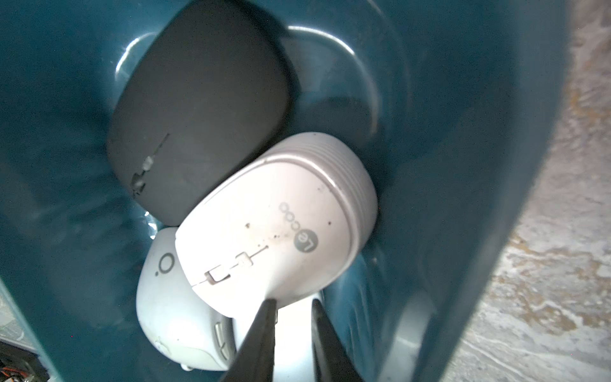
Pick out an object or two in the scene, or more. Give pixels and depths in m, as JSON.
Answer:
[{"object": "tilted white mouse", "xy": [274, 227], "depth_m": 0.083}]

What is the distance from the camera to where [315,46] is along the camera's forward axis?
0.089 m

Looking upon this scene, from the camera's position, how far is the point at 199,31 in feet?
0.268

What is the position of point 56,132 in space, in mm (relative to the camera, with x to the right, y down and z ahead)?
(-108, -24, 98)

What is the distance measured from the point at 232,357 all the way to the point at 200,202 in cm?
10.2

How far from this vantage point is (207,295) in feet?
0.335

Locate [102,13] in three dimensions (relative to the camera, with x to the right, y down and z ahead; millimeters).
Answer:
(-78, -67, 88)

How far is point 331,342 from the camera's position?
2.63 inches

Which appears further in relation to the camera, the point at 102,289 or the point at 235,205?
the point at 102,289

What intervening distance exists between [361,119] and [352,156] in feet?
0.065

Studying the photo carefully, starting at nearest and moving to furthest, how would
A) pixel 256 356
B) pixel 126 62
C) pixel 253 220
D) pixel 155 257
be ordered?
pixel 256 356, pixel 253 220, pixel 126 62, pixel 155 257

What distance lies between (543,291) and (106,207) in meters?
0.237

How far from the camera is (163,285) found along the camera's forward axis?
0.123m

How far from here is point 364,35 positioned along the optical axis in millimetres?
78

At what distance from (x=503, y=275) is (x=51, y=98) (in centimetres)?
22.7

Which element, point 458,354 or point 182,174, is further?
point 458,354

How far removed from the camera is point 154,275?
0.412 ft

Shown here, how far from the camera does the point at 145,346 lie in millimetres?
157
